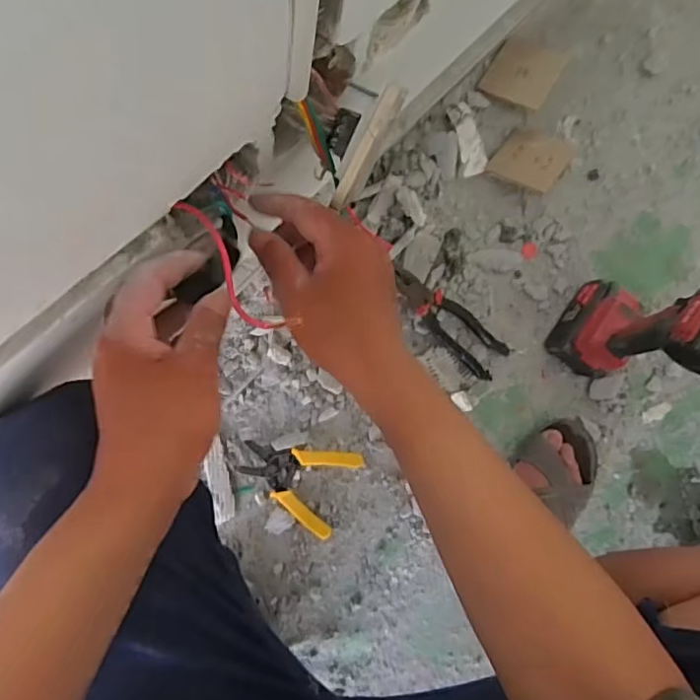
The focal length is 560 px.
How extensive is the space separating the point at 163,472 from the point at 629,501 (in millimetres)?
680

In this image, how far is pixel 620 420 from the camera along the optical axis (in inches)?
29.86

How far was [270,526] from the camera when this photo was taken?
0.69 meters

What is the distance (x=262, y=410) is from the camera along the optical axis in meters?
0.70

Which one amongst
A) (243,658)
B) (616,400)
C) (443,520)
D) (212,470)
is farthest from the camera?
(616,400)

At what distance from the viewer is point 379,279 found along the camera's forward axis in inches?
13.10

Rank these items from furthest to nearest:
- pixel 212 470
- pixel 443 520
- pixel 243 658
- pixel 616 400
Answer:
pixel 616 400 → pixel 212 470 → pixel 243 658 → pixel 443 520

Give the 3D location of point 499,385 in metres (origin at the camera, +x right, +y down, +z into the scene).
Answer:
(0.197, 0.047, 0.735)

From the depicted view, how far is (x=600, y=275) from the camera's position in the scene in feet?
2.51

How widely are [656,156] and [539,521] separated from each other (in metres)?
0.69

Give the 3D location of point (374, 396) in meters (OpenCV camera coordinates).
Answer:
(0.014, 0.028, 0.332)

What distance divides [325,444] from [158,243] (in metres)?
0.41

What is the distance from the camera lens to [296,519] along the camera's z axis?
0.70 metres

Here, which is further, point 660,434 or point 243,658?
point 660,434

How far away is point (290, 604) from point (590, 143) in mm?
731

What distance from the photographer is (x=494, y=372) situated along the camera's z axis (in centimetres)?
73.6

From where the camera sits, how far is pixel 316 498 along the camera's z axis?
0.70 metres

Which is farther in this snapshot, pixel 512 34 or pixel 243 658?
pixel 512 34

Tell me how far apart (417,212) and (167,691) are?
551mm

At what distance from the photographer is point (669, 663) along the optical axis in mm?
280

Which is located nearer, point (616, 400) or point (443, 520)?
point (443, 520)

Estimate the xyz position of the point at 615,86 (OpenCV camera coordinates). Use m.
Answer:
(0.371, -0.368, 0.779)

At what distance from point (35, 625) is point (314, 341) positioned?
0.627 feet
